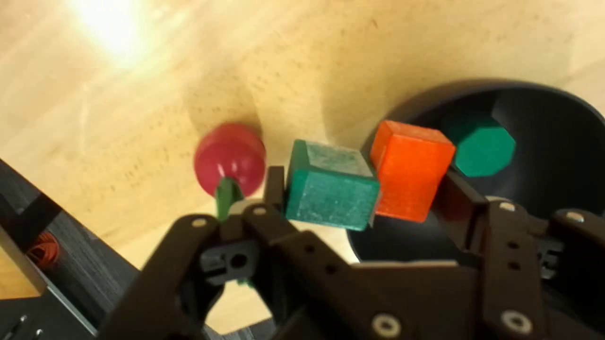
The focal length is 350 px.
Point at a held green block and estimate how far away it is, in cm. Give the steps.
Location: (333, 195)
Edges: (288, 178), (378, 194)
Size in pixels = sqrt((378 - 288)^2 + (194 - 178)^2) = 91 px
Actual size: about 3.8 cm
Depth = focal length * actual size / size in pixels = 350 * 3.8 / 91 = 14.6 cm
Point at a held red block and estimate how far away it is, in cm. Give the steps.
Location: (410, 173)
Edges: (372, 165), (441, 179)
Size in pixels = sqrt((441 - 372)^2 + (179 - 165)^2) = 70 px
Actual size: about 3.0 cm
Depth = focal length * actual size / size in pixels = 350 * 3.0 / 70 = 15.0 cm
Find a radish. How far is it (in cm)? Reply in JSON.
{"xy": [232, 156], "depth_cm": 22.6}
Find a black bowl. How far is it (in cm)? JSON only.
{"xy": [557, 136], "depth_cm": 22.9}
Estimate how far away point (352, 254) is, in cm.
34.3
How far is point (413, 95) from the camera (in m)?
0.25
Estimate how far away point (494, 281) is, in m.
0.08
